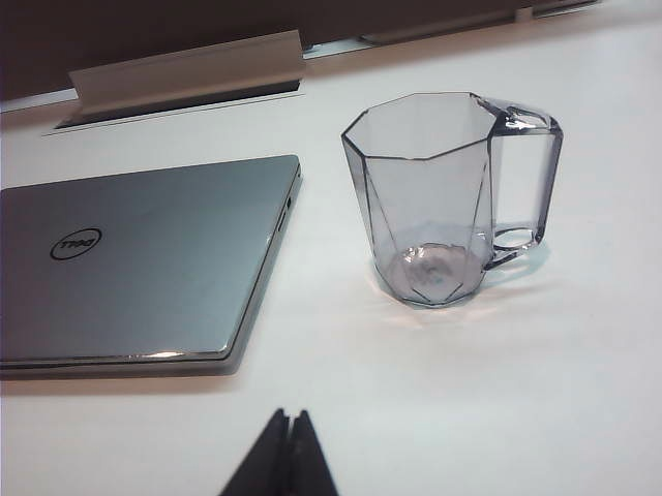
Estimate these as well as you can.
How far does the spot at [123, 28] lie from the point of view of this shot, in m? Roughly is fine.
~0.71 m
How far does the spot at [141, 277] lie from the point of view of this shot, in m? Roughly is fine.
~0.32 m
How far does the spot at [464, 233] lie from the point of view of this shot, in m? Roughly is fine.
~0.24 m
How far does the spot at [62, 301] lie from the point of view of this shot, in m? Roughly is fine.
~0.31 m
